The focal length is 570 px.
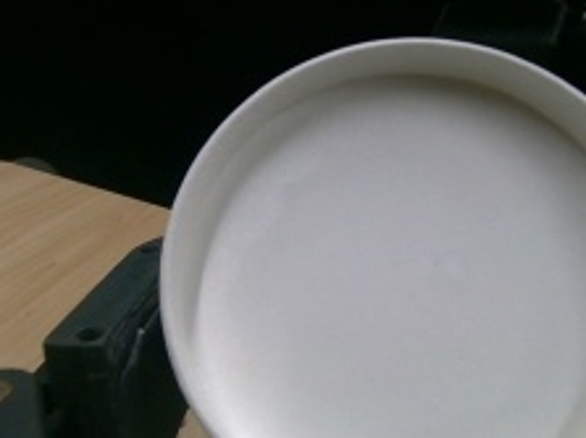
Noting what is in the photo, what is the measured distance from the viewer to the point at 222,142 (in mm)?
79

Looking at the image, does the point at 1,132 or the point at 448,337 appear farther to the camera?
the point at 1,132

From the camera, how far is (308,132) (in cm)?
8.5

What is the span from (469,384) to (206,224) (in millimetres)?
42

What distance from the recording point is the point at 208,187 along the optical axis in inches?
3.14

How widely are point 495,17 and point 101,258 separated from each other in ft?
1.307

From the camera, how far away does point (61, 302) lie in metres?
0.430

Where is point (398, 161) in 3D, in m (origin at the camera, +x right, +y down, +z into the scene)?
(0.016, -0.009, 0.084)

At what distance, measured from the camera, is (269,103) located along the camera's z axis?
0.082m

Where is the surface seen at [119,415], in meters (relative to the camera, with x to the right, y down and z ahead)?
(-0.021, 0.024, 0.070)

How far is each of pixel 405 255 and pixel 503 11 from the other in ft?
0.428

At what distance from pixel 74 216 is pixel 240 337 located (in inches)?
20.06

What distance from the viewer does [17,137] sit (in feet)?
4.213

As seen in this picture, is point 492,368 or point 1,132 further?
point 1,132

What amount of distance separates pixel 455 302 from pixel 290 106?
1.45 inches

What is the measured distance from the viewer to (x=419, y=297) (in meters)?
0.078

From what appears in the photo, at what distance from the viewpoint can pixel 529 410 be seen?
0.234 ft

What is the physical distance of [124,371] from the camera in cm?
7.2

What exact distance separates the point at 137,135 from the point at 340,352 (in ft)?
3.671

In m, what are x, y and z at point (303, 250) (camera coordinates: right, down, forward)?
(0.002, 0.005, 0.082)

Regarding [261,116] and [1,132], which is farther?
[1,132]
